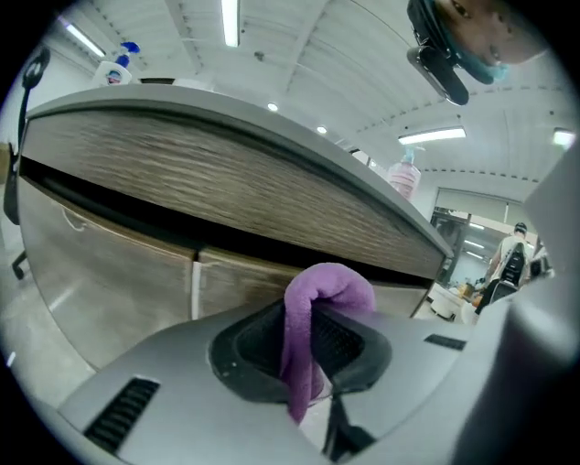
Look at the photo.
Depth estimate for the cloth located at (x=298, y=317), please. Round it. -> approximately 9 cm
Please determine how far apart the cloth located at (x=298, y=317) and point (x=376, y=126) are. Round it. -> approximately 340 cm
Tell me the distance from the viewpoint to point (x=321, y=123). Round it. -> approximately 253 cm
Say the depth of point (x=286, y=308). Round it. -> approximately 9 cm
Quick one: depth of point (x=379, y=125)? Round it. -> approximately 201 cm
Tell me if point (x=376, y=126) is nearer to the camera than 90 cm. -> no
